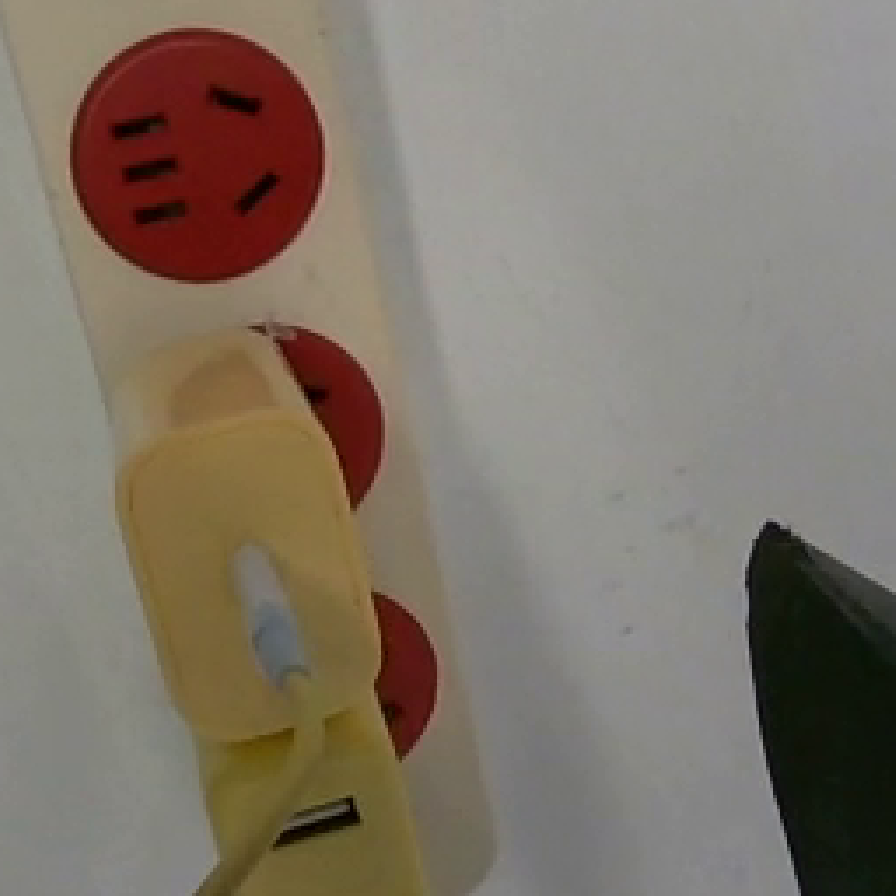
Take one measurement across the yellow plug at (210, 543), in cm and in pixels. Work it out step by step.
Real size ≈ 2.7 cm
Edge pixels: (133, 565), (348, 504)
Size in the image = √((348 - 133)² + (565 - 504)²) = 223 px
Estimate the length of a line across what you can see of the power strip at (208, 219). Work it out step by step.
Real size ≈ 4.4 cm
Edge pixels: (66, 255), (358, 182)
Size in the image = √((358 - 66)² + (255 - 182)²) = 301 px
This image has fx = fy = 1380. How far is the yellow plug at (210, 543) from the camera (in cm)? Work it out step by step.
Depth = focal length × real size / size in the image = 1380 × 2.7 / 223 = 16.7 cm
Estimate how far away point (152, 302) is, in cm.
20.4
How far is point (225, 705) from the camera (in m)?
0.169
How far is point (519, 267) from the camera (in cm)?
24.2
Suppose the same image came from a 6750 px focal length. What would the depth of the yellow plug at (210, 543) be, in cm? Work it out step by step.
Depth = focal length × real size / size in the image = 6750 × 2.7 / 223 = 81.7 cm
